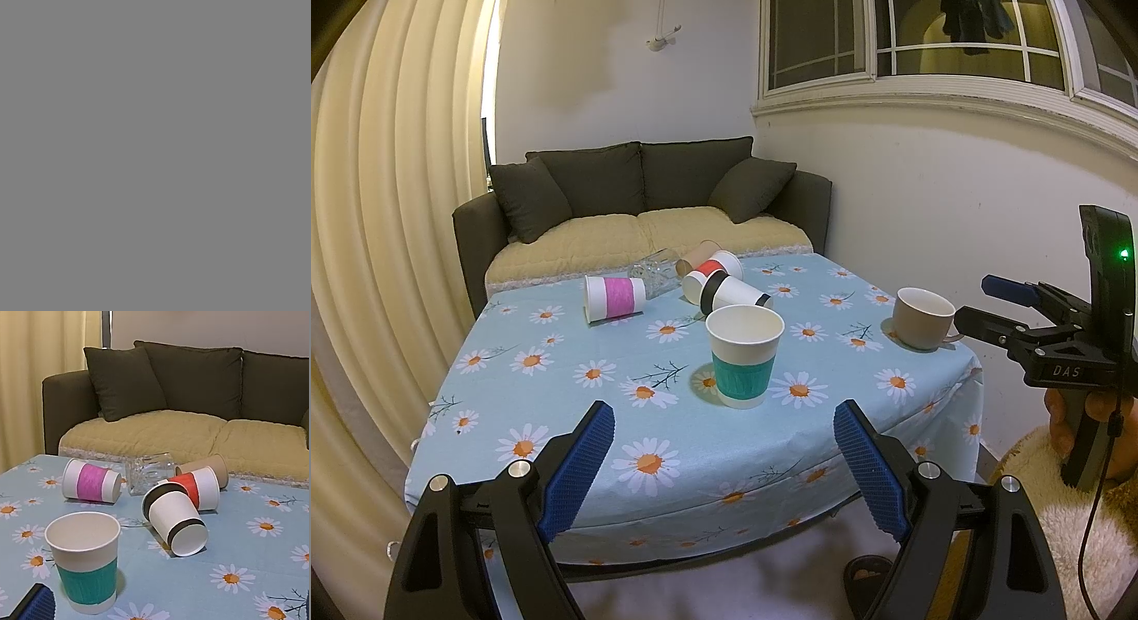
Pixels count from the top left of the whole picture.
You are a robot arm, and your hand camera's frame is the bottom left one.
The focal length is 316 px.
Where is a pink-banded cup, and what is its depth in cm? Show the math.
Position in the image: (92, 480)
Endpoints: (86, 502), (96, 465)
Span in pixels = √((96 - 86)² + (502 - 465)²) = 38 px
Actual span ≈ 6.7 cm
Distance from the camera = focal length × actual span / span in pixels = 316 × 6.7 / 38 = 55.7 cm
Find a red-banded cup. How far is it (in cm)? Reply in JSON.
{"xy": [197, 485], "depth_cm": 49.6}
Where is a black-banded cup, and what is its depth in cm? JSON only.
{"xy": [177, 522], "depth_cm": 39.7}
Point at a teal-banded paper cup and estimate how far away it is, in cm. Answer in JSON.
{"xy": [85, 562], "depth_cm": 27.2}
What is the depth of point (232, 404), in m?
1.389
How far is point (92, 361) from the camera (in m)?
1.131
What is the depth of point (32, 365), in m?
1.184
